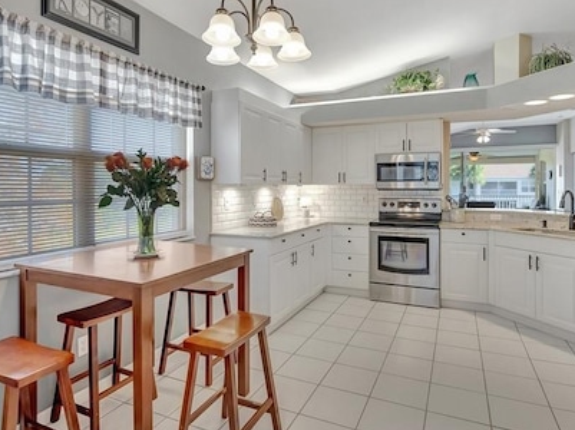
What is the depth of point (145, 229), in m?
2.225
